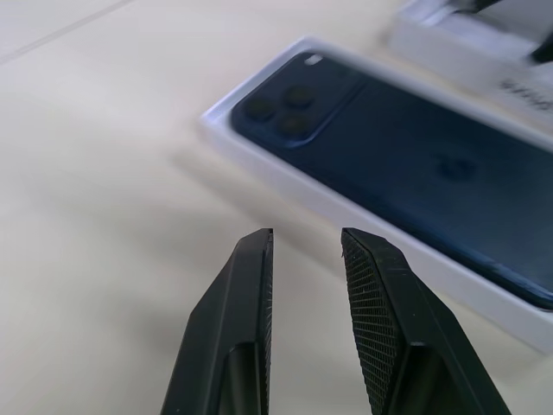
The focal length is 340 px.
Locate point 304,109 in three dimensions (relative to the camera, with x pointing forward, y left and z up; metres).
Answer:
(0.156, -0.013, 0.046)

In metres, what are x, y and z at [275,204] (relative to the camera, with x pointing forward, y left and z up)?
(0.143, 0.000, 0.002)

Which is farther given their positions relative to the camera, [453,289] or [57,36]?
[57,36]

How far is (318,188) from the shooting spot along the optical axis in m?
0.13

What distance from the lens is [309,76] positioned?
0.17 m

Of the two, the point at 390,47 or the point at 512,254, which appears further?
the point at 390,47

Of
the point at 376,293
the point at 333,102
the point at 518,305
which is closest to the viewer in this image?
the point at 376,293

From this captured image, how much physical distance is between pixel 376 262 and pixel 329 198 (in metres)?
0.06

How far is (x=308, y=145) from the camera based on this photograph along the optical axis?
0.473 ft

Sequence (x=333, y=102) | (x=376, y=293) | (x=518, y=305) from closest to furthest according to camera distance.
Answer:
(x=376, y=293), (x=518, y=305), (x=333, y=102)

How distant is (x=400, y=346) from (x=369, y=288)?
1.6 cm

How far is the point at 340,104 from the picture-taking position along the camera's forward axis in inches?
6.29

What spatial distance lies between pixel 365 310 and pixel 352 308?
11 mm

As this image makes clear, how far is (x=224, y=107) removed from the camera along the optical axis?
0.16 metres

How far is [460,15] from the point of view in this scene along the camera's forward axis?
0.22 meters

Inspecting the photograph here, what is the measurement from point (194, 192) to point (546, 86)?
185 millimetres

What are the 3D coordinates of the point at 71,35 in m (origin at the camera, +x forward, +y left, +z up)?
(0.203, 0.124, 0.105)

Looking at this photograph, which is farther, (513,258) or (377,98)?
(377,98)

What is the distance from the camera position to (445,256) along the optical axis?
0.388 feet

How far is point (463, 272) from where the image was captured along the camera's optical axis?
0.12 m

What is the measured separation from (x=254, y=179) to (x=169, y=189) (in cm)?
3.6

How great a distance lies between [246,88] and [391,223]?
0.09m

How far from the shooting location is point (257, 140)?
0.14 metres
